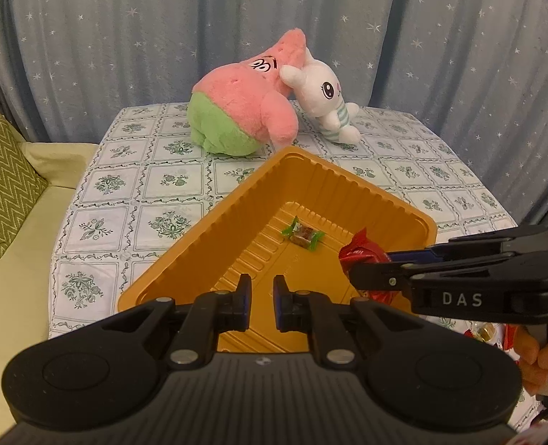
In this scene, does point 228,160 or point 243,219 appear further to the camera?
point 228,160

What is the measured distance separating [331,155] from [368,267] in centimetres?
31.8

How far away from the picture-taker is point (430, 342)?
0.06m

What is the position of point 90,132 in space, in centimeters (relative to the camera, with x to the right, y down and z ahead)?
(-69.2, -34.0, 79.5)

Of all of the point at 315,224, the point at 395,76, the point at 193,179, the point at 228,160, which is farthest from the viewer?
the point at 395,76

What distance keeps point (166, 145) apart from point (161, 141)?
0.067 feet

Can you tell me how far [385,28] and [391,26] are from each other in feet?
0.38

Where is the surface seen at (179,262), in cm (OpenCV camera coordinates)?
(-7.9, 3.3, 21.1)

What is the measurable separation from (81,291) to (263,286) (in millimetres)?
201

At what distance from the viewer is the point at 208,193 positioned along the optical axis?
0.35 m

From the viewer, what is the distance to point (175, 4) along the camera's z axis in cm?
48.6

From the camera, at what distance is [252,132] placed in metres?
0.36

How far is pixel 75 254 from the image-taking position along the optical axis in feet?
0.83

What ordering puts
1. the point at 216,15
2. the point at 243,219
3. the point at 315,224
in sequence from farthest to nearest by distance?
the point at 216,15
the point at 315,224
the point at 243,219

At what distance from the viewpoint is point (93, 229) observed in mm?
281

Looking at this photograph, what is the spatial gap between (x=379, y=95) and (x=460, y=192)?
16.36 inches

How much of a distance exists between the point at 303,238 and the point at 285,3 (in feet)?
1.97

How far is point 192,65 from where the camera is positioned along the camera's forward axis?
0.64 metres

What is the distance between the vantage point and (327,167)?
0.31 metres

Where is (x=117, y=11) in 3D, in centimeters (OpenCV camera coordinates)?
(-42.7, -58.3, 46.5)

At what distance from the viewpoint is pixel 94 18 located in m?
0.47

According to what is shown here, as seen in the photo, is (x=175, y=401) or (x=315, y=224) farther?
(x=315, y=224)

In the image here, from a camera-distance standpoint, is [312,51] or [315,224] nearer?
[315,224]
